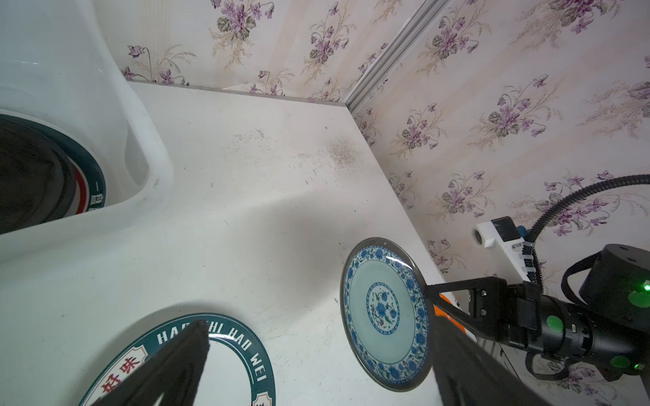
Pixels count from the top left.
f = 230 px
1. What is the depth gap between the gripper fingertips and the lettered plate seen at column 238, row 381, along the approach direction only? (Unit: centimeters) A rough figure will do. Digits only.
8
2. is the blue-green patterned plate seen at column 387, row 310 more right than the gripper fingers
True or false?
True
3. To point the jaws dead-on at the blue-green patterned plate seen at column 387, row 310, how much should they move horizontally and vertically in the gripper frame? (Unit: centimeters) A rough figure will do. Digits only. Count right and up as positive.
(8, -15)
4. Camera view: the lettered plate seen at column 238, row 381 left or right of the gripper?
left
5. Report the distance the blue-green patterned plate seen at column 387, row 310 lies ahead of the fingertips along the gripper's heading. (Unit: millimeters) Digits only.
125
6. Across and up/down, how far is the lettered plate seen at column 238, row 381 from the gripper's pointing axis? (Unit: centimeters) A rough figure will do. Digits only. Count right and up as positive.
(-10, -21)
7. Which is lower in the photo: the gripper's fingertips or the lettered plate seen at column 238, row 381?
The lettered plate seen at column 238, row 381
